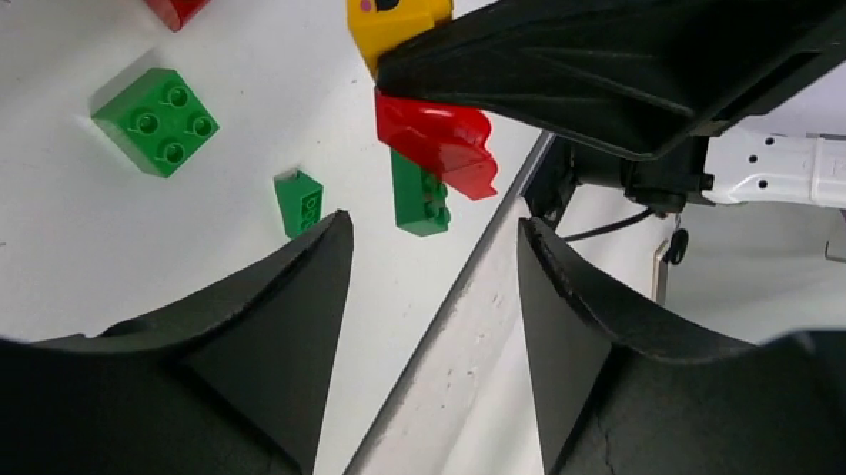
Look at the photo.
**Pushing it away from the image centre, which direction does the white arm link go: left or right?**
right

**Seen from the wrist camera, should the robot steer its gripper left or right to retreat from the white arm link?**
left

